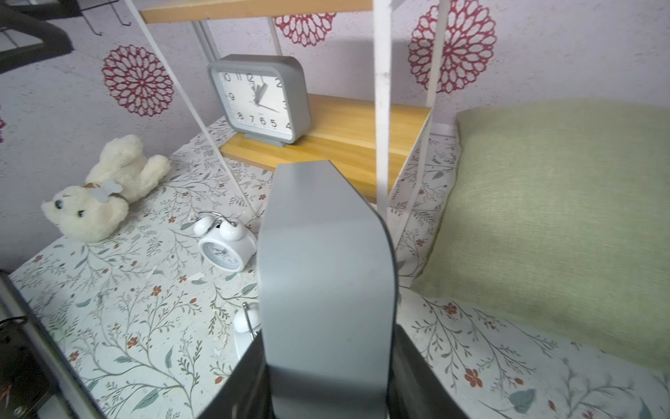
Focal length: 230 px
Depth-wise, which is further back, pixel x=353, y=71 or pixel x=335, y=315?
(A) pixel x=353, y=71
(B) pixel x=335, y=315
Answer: (A) pixel x=353, y=71
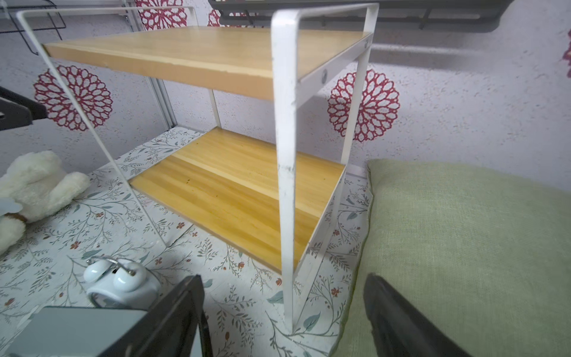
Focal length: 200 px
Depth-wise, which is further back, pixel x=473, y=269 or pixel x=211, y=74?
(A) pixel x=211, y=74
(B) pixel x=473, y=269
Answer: (B) pixel x=473, y=269
